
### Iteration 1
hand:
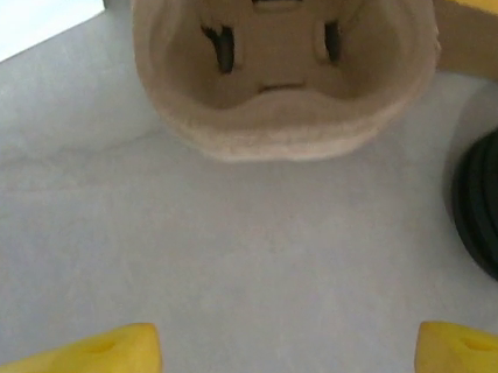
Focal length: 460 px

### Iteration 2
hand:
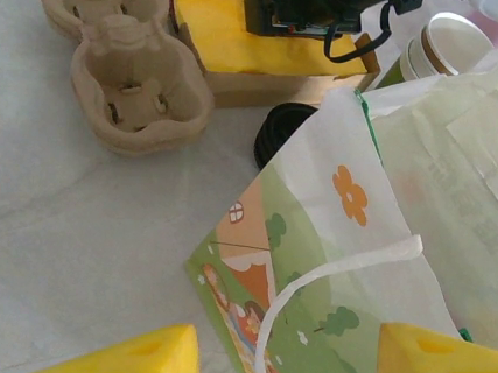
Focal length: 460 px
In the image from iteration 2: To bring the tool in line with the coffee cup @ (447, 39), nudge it right.
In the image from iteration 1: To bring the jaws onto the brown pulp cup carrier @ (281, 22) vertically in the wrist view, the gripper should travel 1.8 in up.
